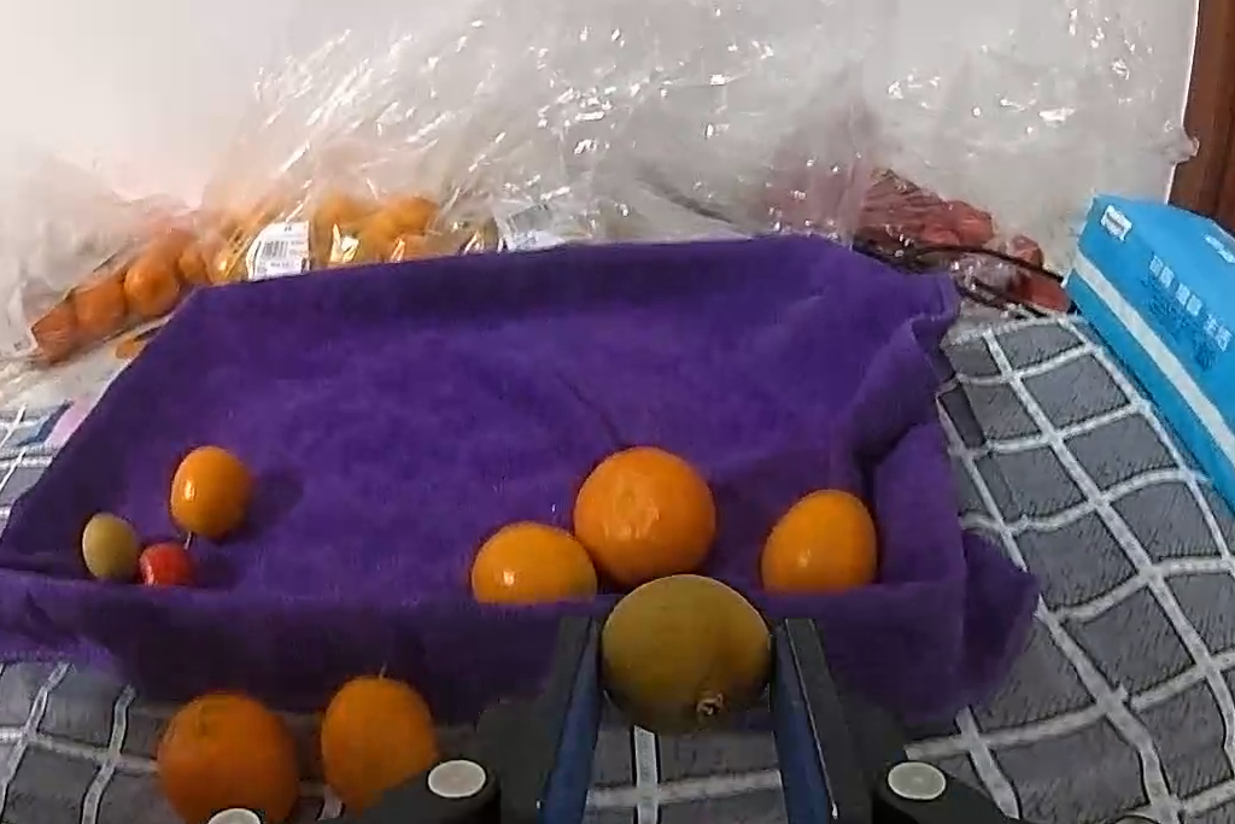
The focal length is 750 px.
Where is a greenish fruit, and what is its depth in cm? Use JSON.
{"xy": [110, 545], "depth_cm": 20.6}
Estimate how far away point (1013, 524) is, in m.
0.238
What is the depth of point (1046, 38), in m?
0.353
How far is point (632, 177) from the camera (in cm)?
34.1
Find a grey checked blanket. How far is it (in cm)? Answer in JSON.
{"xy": [1215, 597], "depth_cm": 19.5}
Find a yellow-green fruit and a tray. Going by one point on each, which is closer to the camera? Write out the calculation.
Yellow-green fruit: pixel (686, 652), depth ≈ 10.9 cm
Tray: pixel (478, 380), depth ≈ 30.3 cm
Compare the depths: 10.9 < 30.3
Closer: yellow-green fruit
